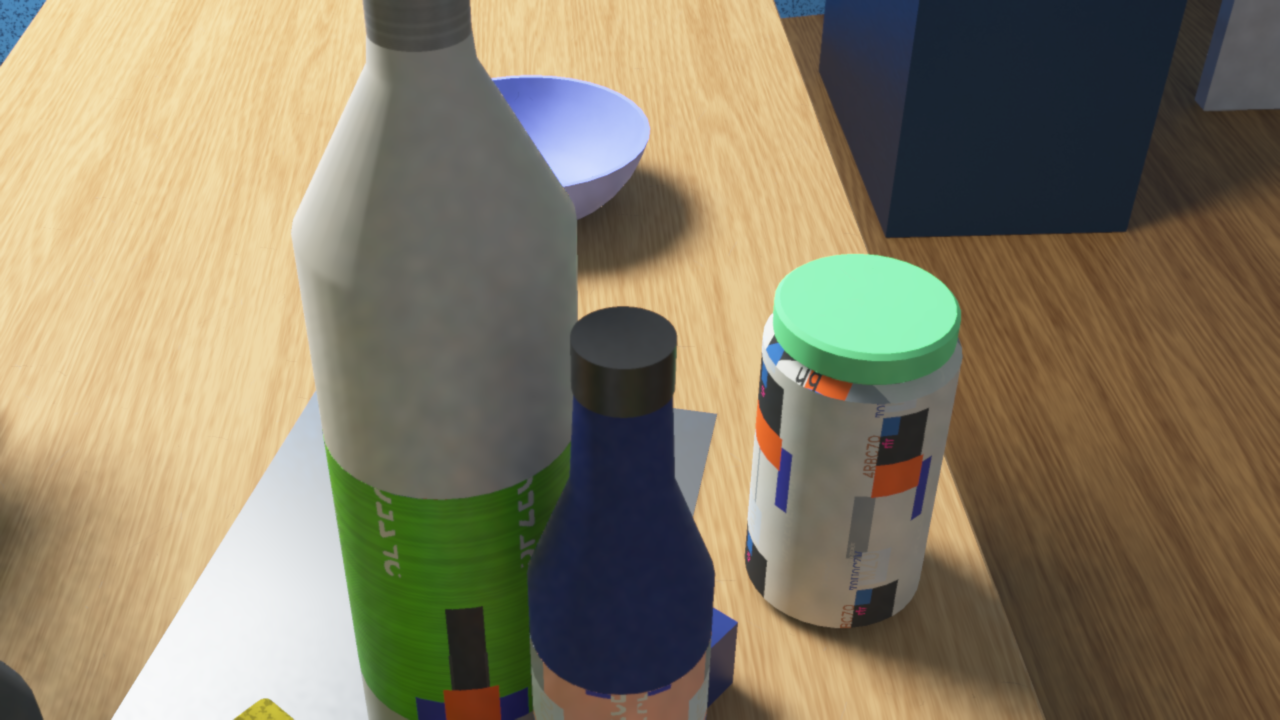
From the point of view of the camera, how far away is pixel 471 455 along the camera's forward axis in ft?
1.422

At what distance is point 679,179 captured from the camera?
3.037 ft

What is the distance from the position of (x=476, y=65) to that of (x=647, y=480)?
129 mm

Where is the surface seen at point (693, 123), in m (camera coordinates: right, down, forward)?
(0.038, -0.169, 0.991)

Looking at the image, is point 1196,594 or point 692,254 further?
point 1196,594

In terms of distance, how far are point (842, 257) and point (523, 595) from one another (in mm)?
198

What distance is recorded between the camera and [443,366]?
411 millimetres

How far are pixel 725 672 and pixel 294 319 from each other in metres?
0.354

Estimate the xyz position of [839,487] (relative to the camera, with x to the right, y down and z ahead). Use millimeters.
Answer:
(80, 51, 553)

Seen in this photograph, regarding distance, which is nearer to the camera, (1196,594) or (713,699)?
(713,699)

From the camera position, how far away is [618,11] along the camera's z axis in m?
1.150

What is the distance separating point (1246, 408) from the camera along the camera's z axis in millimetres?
2266

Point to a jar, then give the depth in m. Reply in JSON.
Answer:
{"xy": [850, 437], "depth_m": 0.537}

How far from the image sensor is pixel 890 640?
60.3 centimetres

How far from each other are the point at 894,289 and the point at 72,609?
0.383 m

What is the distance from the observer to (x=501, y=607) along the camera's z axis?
1.567 feet

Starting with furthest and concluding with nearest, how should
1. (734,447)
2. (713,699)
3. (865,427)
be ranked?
(734,447) → (713,699) → (865,427)

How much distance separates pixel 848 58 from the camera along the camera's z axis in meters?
2.940
